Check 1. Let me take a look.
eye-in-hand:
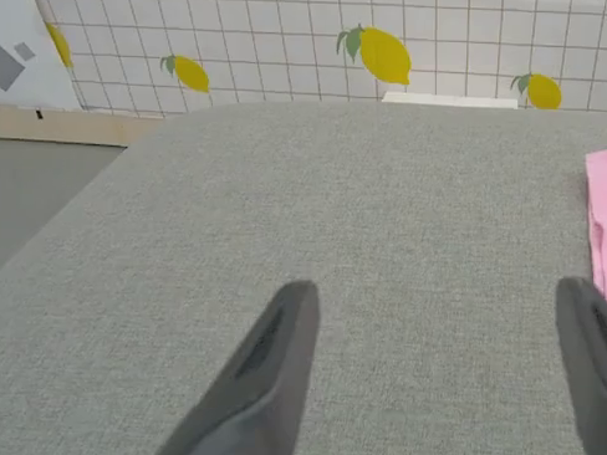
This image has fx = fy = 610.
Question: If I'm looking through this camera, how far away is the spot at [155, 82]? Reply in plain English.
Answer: Its depth is about 1120 mm.

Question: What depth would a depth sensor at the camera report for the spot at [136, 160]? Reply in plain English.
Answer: About 472 mm from the camera.

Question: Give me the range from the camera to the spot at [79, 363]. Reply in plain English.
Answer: Estimated at 301 mm.

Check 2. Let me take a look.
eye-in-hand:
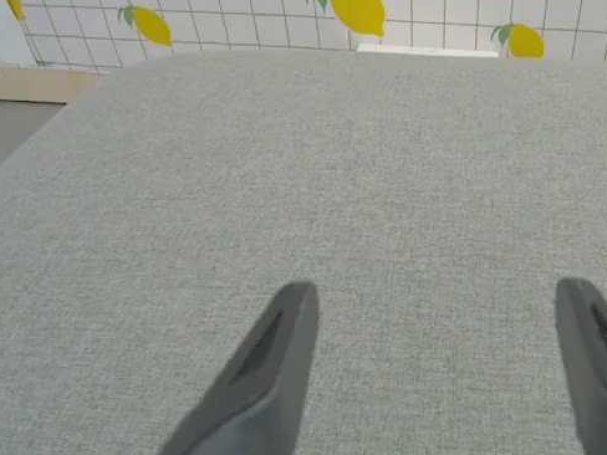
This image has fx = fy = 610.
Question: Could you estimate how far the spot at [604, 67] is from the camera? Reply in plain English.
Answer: The camera is 392 mm from the spot at [604, 67].

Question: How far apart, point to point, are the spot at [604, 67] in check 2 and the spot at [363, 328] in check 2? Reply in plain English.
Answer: About 284 mm apart.

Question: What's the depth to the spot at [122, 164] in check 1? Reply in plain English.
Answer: About 486 mm.

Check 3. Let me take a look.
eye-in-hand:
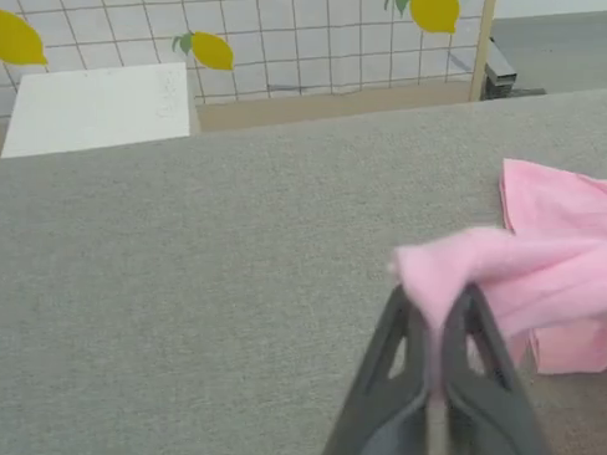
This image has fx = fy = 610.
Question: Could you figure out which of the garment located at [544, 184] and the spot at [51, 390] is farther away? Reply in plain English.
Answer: I think the garment located at [544, 184].

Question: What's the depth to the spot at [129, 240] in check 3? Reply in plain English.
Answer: About 375 mm.

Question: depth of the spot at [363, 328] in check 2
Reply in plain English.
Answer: The depth is 236 mm.

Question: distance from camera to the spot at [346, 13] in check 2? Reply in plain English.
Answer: About 927 mm from the camera.

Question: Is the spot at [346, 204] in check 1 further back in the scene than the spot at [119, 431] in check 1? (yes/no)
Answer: yes

